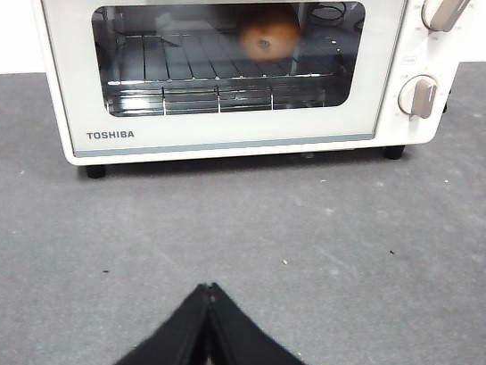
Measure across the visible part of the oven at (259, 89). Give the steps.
Real span ≈ 35.6 cm
Endpoints: (50, 89), (450, 89)
Span in pixels = 450 − 50 = 400 px
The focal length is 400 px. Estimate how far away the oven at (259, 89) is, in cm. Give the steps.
Distance = focal length × real span ÷ span in pixels = 400 × 35.6 ÷ 400 = 35.6 cm
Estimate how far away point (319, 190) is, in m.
0.389
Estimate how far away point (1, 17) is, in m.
0.660
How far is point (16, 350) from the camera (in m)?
0.244
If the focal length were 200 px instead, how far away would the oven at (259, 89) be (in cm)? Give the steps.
Distance = focal length × real span ÷ span in pixels = 200 × 35.6 ÷ 400 = 17.8 cm
